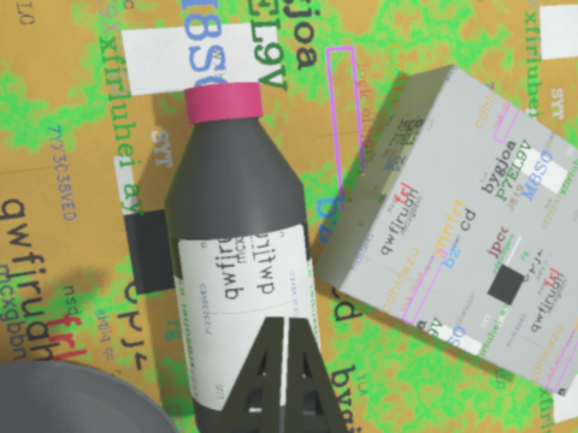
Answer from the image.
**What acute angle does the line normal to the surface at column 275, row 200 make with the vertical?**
21 degrees

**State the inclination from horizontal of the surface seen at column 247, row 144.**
32 degrees

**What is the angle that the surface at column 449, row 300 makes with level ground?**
0 degrees

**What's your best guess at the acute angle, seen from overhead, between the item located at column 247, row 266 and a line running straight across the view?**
84 degrees

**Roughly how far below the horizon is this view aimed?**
73 degrees

